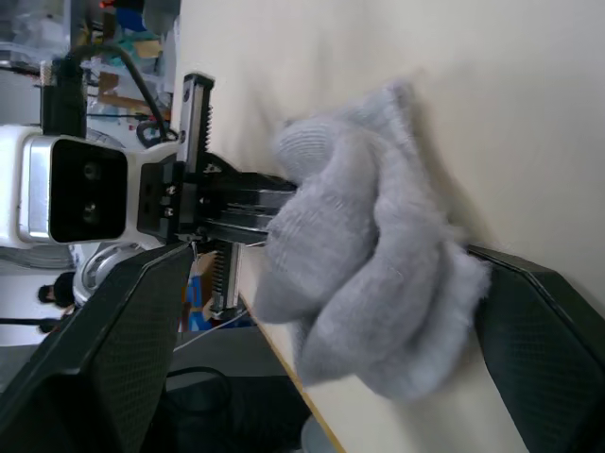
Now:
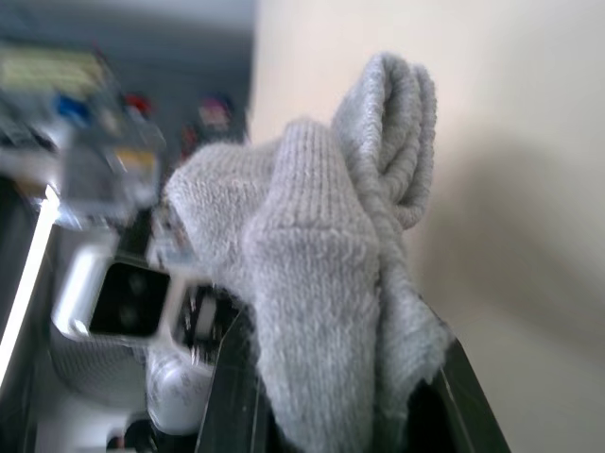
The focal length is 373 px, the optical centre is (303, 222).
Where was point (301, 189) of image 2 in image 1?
moved
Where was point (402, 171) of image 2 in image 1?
moved
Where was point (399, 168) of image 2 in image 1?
moved
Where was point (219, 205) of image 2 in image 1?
moved
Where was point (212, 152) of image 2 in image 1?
moved
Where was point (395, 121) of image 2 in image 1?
moved
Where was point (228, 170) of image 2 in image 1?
moved
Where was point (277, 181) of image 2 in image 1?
moved
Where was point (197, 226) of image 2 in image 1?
moved
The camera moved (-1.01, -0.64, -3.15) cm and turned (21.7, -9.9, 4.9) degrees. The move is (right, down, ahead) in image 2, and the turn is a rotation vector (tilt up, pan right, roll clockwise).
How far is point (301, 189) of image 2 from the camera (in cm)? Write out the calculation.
In image 1: it moved, so can't triangulate
Estimated depth: about 6.3 cm
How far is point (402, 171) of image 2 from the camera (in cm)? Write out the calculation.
In image 1: it moved, so can't triangulate
Estimated depth: about 9.3 cm
